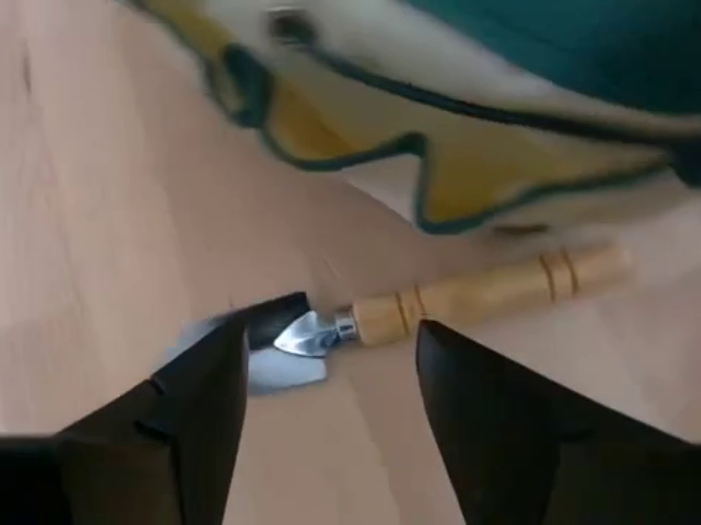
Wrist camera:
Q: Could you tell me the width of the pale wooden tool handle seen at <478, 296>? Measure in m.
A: 0.017 m.
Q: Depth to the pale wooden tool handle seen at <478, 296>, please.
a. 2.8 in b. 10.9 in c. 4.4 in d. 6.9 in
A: d
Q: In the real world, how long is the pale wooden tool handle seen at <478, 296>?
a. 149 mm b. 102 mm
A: b
